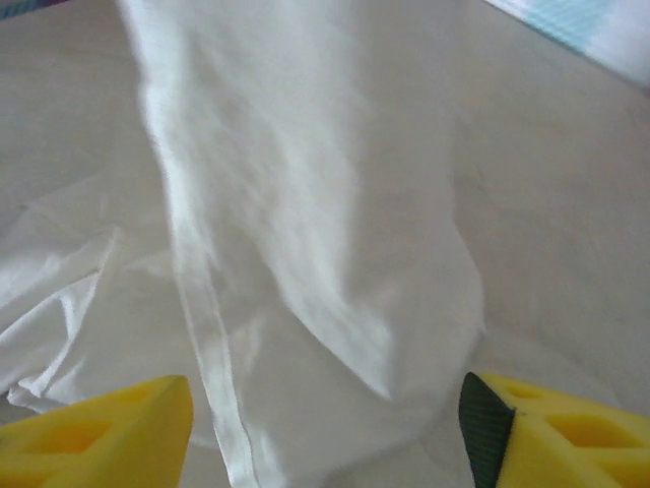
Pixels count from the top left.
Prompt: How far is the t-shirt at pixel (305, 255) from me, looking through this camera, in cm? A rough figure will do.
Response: 19 cm

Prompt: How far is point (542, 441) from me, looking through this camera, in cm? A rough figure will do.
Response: 6 cm

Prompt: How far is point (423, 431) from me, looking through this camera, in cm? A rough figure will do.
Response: 26 cm

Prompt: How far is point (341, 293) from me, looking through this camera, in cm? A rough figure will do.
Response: 19 cm

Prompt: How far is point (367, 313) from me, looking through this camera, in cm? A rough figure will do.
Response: 20 cm

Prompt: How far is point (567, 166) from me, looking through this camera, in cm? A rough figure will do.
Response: 39 cm

